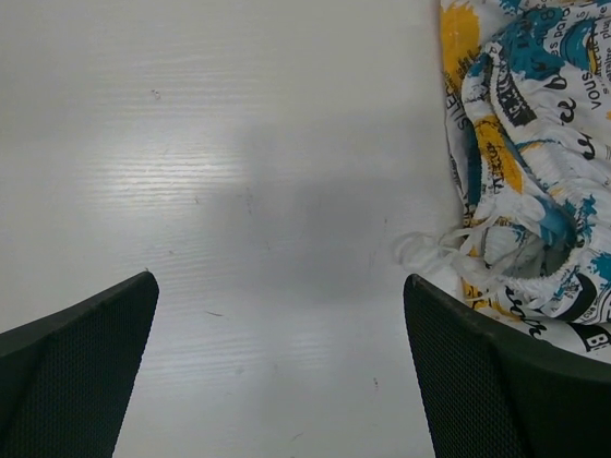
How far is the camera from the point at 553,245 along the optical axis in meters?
0.31

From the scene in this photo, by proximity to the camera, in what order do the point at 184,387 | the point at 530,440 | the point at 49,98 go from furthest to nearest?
the point at 184,387, the point at 49,98, the point at 530,440

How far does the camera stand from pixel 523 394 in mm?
71

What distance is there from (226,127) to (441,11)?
0.17m

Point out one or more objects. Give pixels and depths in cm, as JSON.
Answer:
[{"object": "shorts", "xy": [556, 131], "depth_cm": 29.6}]

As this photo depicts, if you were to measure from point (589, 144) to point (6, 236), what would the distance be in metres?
0.42

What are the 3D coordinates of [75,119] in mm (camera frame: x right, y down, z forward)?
(-164, -78, 299)

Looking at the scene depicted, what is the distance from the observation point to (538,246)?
0.32 meters

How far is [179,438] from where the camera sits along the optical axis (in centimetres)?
34.3

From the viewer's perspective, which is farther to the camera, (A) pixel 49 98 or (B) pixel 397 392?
(B) pixel 397 392

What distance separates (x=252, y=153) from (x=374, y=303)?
15.3cm

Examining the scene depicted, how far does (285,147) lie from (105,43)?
0.476 feet

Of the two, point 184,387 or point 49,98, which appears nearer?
point 49,98

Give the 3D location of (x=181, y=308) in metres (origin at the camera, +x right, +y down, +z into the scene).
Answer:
(-0.096, 0.061, 0.328)

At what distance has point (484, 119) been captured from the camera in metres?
0.30

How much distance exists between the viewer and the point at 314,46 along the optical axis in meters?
0.31

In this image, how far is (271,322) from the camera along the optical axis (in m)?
0.34

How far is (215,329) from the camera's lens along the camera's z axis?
333mm
